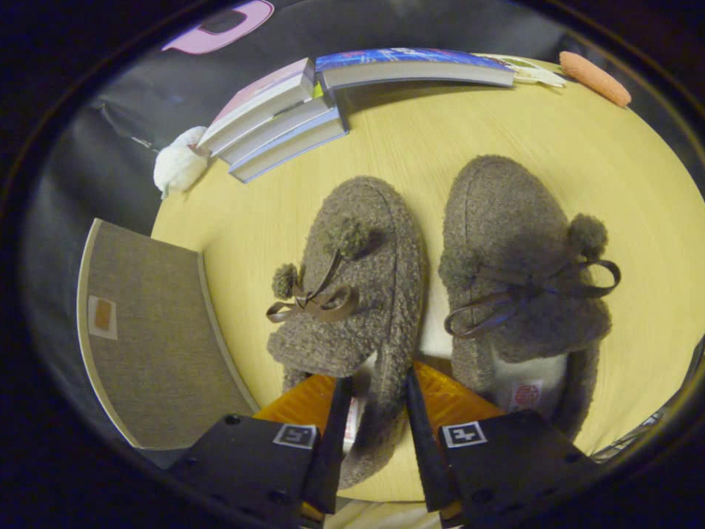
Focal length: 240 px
[request] Order the spot at pixel (338, 397) and the spot at pixel (223, 158) by distance to the camera: which is closest?
[reply] the spot at pixel (338, 397)
[request] Does the spot at pixel (523, 165) appear deeper in the image than the spot at pixel (278, 212)?
[reply] no
[request] For this photo, is the spot at pixel (254, 164) or the spot at pixel (244, 305) closer to the camera?
[reply] the spot at pixel (244, 305)
[request] Estimate how far the spot at pixel (525, 214) lies from the spot at pixel (523, 165) in the physical scene. No need to be exact.
[reply] 0.13 m
[request] dist the spot at pixel (278, 212) to the spot at pixel (244, 305)? No need to be exact.
[reply] 0.12 m
